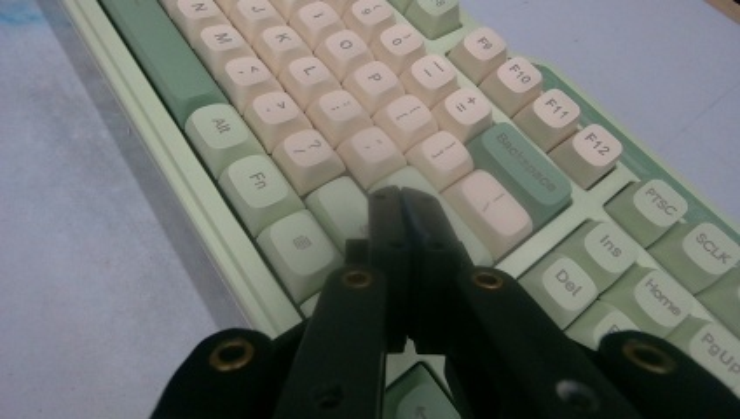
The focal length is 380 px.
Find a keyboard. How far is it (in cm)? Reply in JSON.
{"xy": [301, 102], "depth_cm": 13.1}
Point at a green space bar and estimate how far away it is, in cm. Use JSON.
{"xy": [185, 88], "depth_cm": 12.4}
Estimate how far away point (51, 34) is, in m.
0.160
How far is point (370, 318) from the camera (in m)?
0.062
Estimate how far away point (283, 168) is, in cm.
11.8
